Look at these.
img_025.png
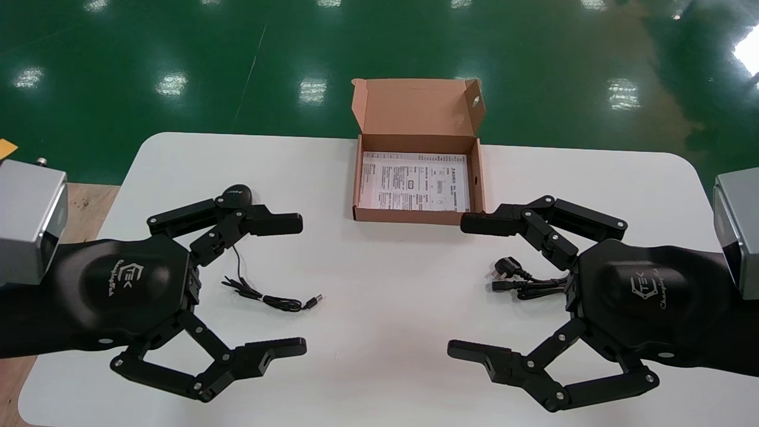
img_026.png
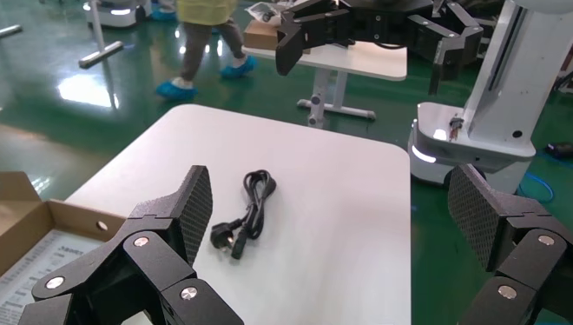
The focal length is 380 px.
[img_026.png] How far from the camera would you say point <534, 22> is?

Roughly 1.29 m.

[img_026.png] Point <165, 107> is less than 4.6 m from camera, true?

Yep.

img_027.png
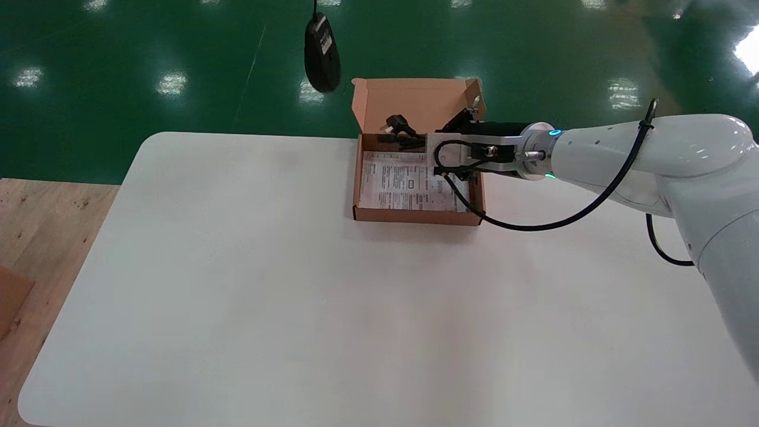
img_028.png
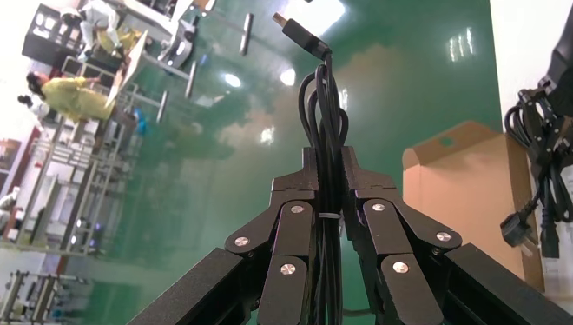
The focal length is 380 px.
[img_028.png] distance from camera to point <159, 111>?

Roughly 5.05 m.

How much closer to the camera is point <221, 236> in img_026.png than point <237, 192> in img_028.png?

2.14 m.

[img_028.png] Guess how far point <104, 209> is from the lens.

Roughly 5.93 m.

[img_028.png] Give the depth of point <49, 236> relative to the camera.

Roughly 5.31 m.

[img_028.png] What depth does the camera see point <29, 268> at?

Roughly 5.56 m.

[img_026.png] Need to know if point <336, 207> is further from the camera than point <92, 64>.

Nope.

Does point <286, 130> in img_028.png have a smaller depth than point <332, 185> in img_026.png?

Nope.

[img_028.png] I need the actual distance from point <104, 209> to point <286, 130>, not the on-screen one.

Roughly 4.56 m.

